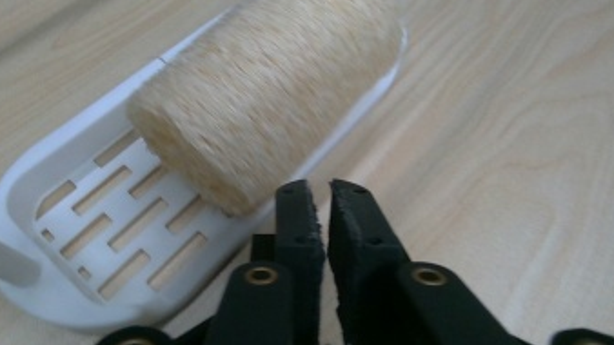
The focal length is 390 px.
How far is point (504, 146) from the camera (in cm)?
15.2
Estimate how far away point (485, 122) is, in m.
0.157
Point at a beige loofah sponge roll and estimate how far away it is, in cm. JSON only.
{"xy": [244, 104], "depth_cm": 10.3}
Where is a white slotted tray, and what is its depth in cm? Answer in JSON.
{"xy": [86, 193], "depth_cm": 13.0}
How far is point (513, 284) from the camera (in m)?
0.128
